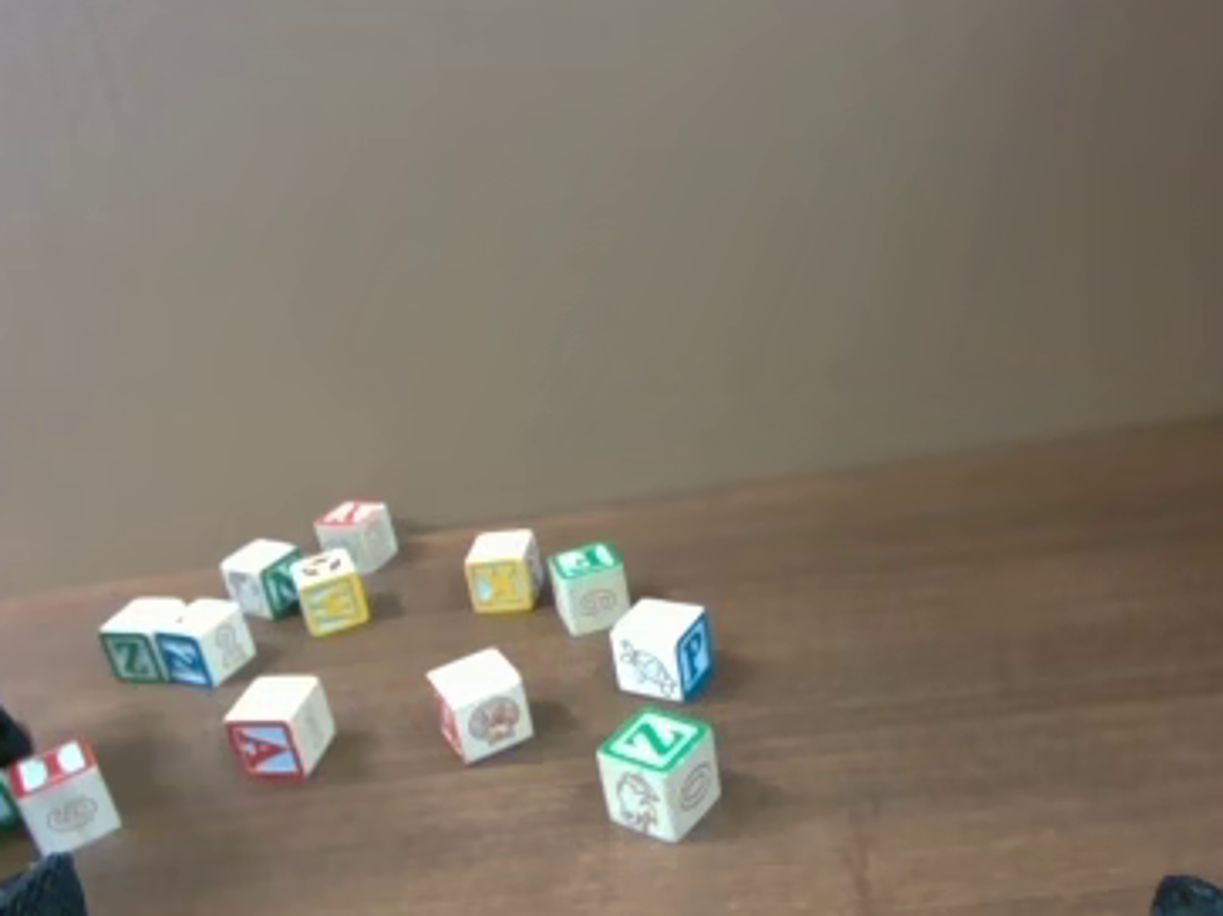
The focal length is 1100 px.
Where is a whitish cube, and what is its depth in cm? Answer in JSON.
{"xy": [483, 712], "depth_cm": 42.7}
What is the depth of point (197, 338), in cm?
59.5
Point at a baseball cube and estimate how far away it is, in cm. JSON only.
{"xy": [658, 762], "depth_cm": 36.8}
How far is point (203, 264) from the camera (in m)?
0.577
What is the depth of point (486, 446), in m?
0.624
